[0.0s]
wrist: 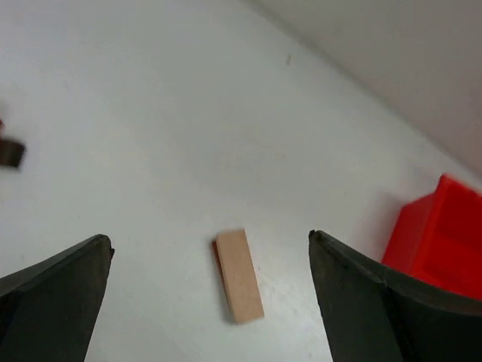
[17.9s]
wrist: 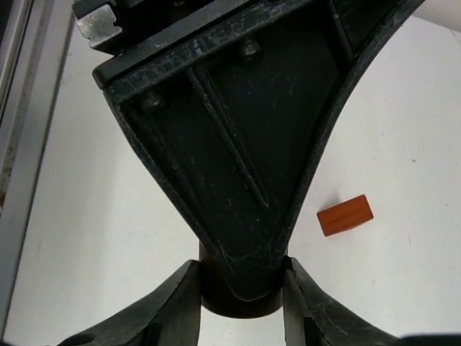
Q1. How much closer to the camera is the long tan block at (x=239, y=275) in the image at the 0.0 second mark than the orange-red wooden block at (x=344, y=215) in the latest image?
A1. 94 millimeters

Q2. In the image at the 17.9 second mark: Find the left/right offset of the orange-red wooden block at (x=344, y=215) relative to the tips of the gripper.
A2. Right by 105 millimeters

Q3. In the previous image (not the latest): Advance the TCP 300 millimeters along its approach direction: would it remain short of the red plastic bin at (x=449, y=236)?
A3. No

